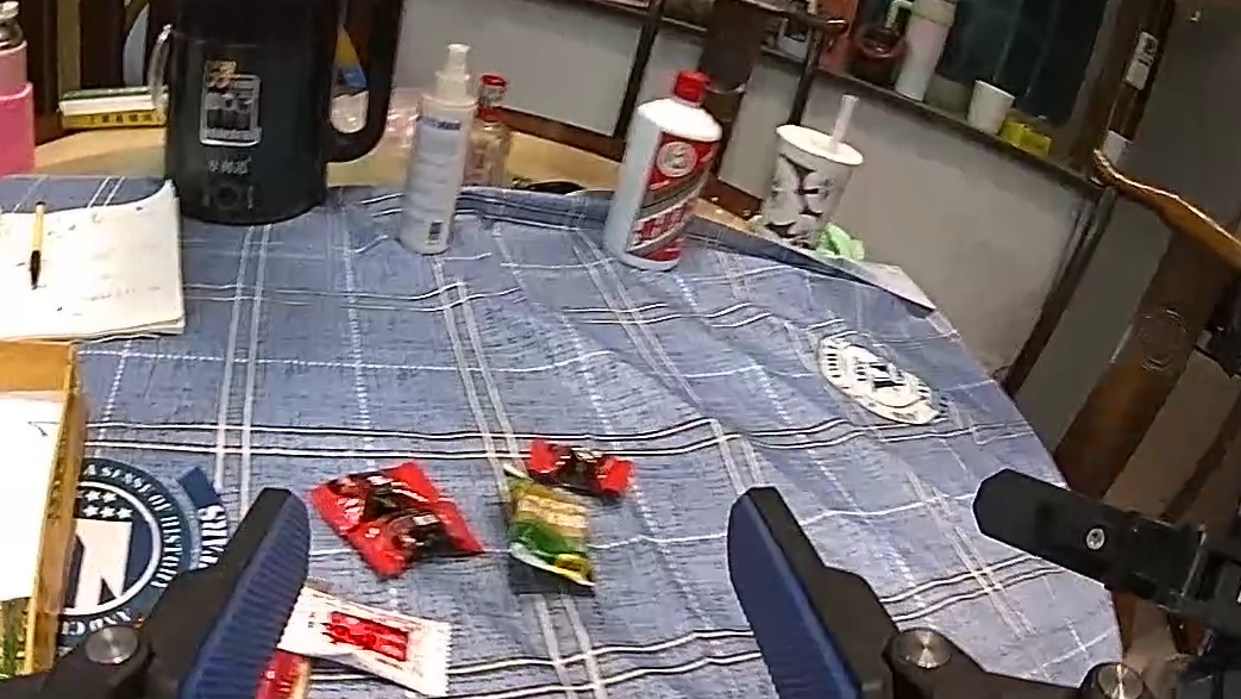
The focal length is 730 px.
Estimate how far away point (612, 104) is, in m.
1.642
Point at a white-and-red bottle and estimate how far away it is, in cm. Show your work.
Pixel: (663, 170)
Endpoints: (629, 264), (697, 74)
Apparent size = sqrt((697 - 629)^2 + (264 - 74)^2) = 202 px
Actual size ≈ 18.1 cm
Distance from the camera = focal length * actual size / apparent size = 730 * 18.1 / 202 = 65.4 cm
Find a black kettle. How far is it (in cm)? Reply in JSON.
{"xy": [259, 77], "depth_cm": 53.1}
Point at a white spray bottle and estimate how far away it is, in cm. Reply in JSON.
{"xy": [438, 153], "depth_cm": 56.4}
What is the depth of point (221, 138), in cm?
54.3
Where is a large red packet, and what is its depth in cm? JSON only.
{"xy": [395, 513], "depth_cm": 35.2}
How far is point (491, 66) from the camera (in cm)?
168.2
